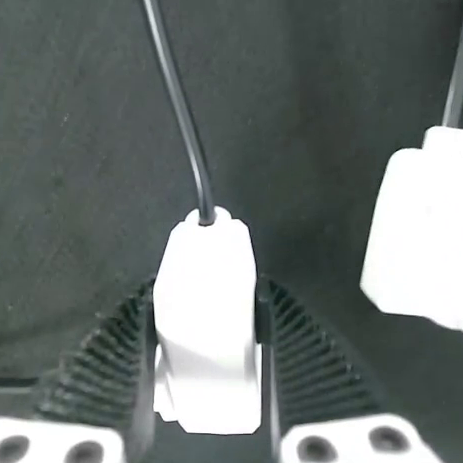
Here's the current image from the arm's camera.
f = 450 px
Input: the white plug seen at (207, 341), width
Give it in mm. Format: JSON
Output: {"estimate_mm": 24}
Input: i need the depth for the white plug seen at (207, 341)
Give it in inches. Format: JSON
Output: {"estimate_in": 4}
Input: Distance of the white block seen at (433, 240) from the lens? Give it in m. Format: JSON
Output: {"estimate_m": 0.12}
